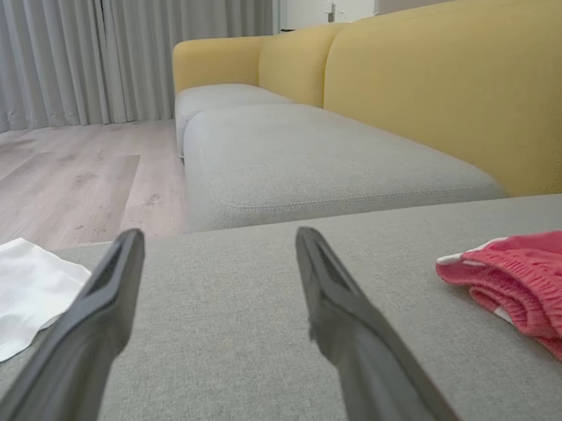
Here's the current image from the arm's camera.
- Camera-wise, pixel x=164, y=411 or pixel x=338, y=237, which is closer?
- Pixel x=164, y=411
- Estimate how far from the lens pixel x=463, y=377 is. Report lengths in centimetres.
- 25.4cm
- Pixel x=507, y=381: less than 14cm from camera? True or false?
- False
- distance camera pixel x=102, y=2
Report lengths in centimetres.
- 309.5cm
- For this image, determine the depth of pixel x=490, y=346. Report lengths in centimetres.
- 27.9cm
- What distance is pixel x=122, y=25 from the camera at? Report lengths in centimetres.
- 319.5cm
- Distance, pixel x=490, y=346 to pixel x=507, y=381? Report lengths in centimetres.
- 2.9cm
